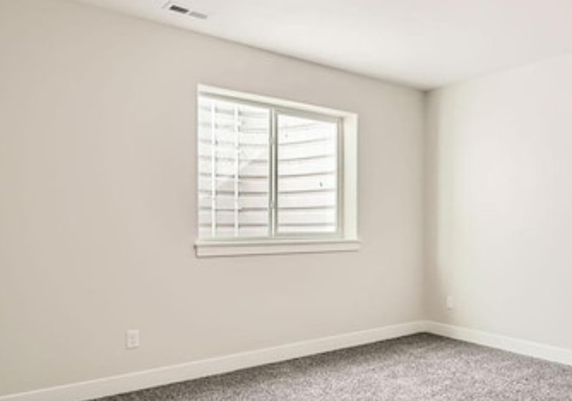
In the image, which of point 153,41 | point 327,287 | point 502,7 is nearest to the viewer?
point 502,7

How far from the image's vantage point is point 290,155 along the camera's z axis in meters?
4.69

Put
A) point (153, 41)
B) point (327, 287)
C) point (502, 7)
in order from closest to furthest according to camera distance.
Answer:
point (502, 7)
point (153, 41)
point (327, 287)

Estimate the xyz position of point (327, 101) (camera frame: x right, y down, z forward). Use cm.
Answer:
(37, -81, 471)

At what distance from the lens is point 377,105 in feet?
16.4

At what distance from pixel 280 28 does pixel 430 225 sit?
236 centimetres

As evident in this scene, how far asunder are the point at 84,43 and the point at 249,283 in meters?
1.87

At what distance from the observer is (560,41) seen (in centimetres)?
375

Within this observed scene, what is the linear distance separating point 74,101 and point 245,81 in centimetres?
121

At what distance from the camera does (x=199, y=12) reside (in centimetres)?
370

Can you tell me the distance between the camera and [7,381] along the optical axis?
333 centimetres

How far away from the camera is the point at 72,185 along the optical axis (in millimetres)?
3571

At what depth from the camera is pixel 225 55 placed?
421cm

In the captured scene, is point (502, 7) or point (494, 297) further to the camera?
point (494, 297)

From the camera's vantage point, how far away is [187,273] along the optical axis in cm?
396

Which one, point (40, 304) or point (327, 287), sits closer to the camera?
point (40, 304)

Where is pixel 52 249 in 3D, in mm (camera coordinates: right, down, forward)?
(-1314, 297, 3488)

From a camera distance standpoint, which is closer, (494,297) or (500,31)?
(500,31)

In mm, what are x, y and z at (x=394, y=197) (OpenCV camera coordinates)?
(1021, -21, 5072)

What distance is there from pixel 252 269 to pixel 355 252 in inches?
39.9

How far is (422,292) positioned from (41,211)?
3309 millimetres

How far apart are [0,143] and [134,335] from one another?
1.34 metres

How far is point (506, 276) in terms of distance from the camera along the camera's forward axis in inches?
173
